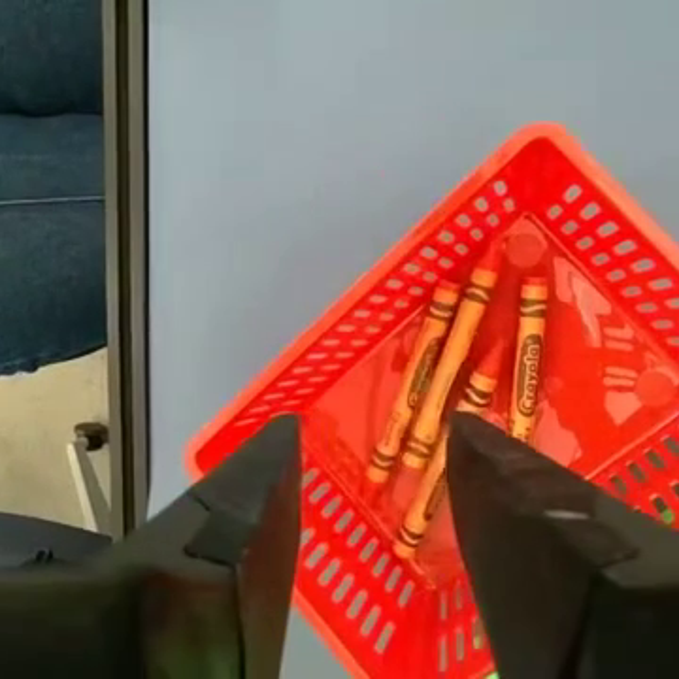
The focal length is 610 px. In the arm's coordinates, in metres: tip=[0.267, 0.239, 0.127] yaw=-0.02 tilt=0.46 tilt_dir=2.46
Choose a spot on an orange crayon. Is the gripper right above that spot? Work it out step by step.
Orange crayon: at (481, 383)
Spot straight below the gripper: (473, 361)
Gap right in the picture ≈ 0.003 m
Gap up in the picture ≈ -0.008 m
Picture right, in the arm's axes = (cos(yaw), sin(yaw)) = (cos(-0.02), sin(-0.02)) = (1.000, -0.020)
Picture up, in the arm's axes = (-sin(yaw), cos(yaw)) = (0.020, 1.000)
Move = gap right * picture right + gap up * picture up = 0.003 * (1.000, -0.020) + (-0.008) * (0.020, 1.000) = (0.003, -0.008) m
Goal = tip + move = (0.267, 0.239) + (0.003, -0.008) = (0.270, 0.231) m
Distance to move = sqrt(0.003^2 + (-0.008)^2) = 0.009 m
Lined up (within 0.02 m)? 0.009 < 0.02, so yes
